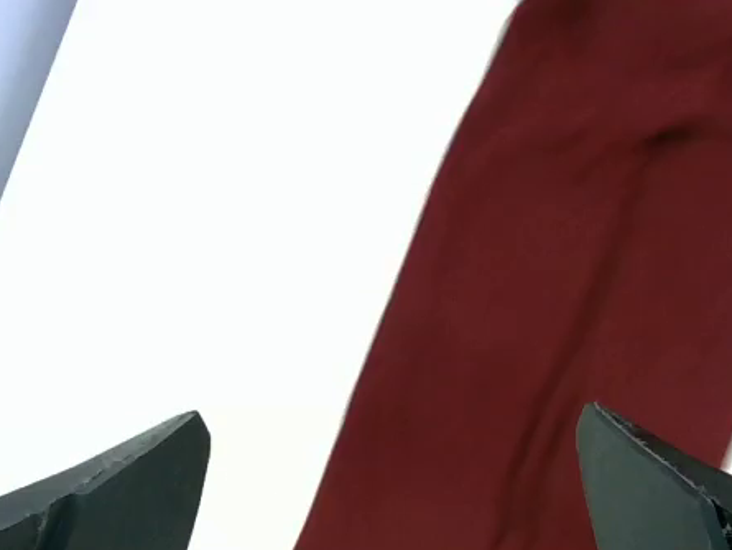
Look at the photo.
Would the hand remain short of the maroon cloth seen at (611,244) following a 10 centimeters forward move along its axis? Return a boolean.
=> True
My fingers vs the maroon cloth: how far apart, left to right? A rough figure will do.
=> Right 12 centimeters.
